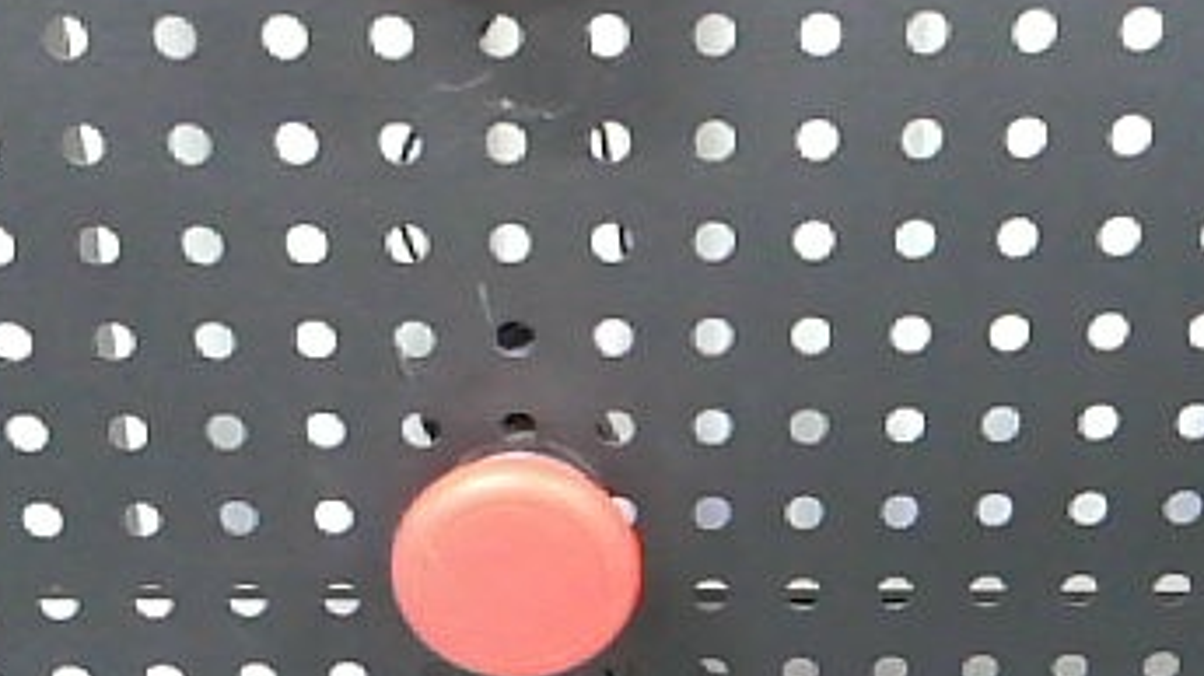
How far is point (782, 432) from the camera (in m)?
0.282
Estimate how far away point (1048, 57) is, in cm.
25.7
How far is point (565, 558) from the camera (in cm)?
26.5
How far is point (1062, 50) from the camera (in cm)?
25.7
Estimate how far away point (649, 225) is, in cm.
26.7
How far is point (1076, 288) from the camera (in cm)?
27.2
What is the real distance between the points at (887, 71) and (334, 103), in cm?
8.3
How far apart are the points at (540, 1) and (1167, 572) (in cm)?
14.0
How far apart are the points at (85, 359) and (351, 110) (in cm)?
6.0
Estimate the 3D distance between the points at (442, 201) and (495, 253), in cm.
1.2
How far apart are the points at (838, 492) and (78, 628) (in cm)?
13.2
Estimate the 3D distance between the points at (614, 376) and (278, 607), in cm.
7.2
